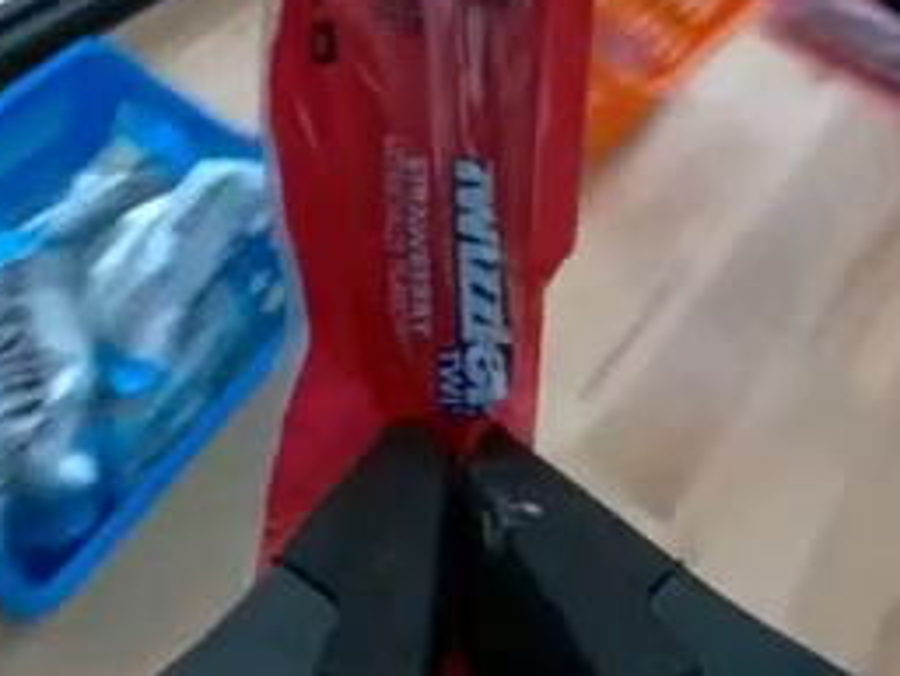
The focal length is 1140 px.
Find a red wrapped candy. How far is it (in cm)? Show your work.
Location: (411, 33)
Endpoints: (263, 105), (585, 84)
Size in pixels = sqrt((585 - 263)^2 + (105 - 84)^2) = 323 px
True size: about 3.2 cm
Depth = focal length * true size / size in pixels = 1140 * 3.2 / 323 = 11.3 cm
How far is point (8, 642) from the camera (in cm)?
29.7
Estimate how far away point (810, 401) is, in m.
0.426
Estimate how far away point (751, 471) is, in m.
0.398
